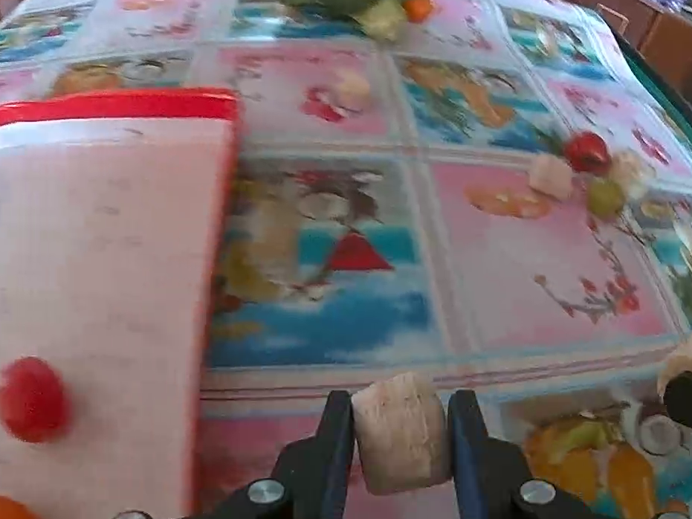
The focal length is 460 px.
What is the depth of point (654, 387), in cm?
20.5
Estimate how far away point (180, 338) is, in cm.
16.9
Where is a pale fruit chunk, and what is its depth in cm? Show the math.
Position in the image: (403, 437)
Edges: (358, 440), (445, 424)
Span in the image = √((445 − 358)² + (440 − 424)²) = 88 px
Real span ≈ 2.1 cm
Distance = focal length × real span ÷ span in the image = 460 × 2.1 ÷ 88 = 11.0 cm
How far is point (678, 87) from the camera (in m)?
1.28
